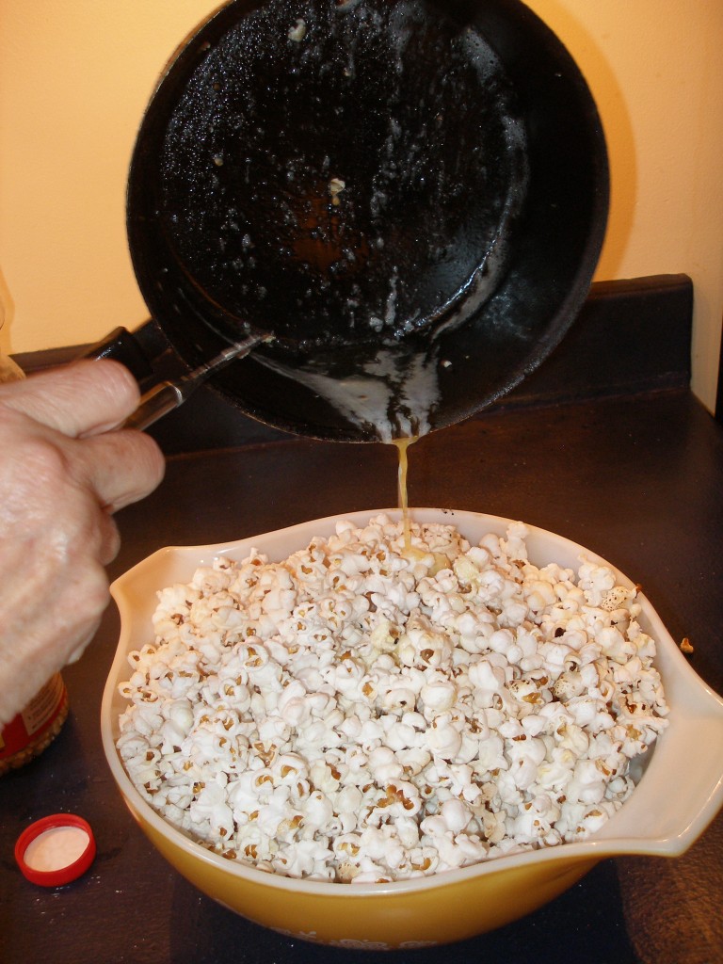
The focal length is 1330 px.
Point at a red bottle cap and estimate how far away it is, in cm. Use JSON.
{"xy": [55, 849], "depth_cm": 61.5}
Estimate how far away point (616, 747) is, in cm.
56.4
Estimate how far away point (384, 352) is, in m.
0.606
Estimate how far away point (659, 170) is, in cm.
84.7
